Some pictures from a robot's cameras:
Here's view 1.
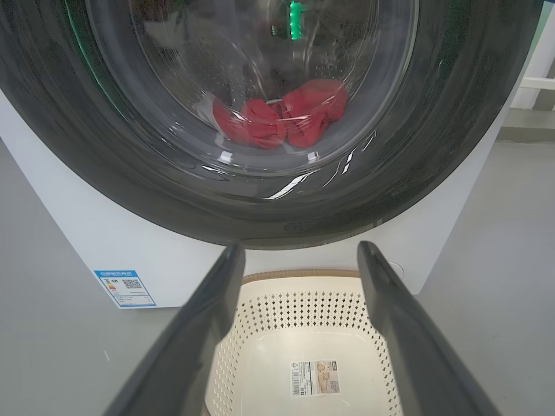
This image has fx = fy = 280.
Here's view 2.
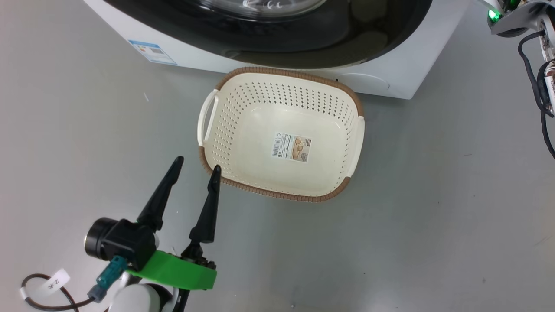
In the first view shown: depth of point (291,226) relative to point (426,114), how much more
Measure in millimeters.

100

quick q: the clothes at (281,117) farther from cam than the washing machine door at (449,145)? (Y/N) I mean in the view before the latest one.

Y

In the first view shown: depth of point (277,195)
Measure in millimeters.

374

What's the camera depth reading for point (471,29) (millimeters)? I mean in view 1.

235

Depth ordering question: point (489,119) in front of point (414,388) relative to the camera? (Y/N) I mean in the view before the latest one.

N

